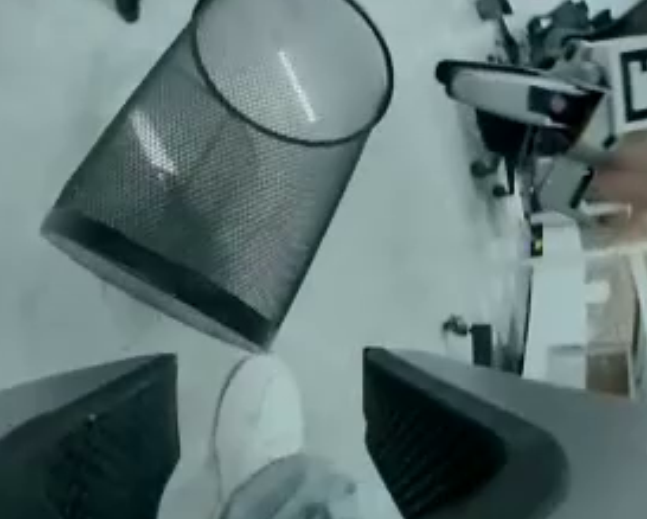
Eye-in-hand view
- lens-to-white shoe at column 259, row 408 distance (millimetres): 414
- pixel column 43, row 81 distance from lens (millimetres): 245
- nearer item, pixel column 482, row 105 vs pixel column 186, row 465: pixel column 482, row 105
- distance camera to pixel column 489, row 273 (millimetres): 1398
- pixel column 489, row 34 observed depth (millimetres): 2749
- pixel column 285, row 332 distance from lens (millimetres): 487
